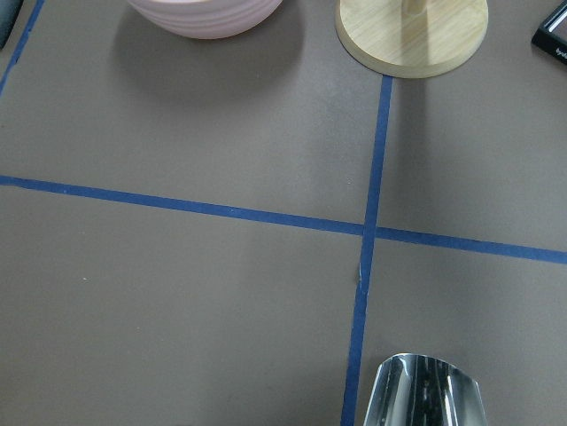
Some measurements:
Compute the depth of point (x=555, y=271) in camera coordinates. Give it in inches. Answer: 13.1
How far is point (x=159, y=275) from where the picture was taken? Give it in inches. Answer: 14.2
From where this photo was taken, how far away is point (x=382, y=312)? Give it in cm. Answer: 33.5
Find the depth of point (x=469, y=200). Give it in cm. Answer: 35.7
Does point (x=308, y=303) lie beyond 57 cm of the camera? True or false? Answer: False
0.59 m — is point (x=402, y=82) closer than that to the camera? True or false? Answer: True
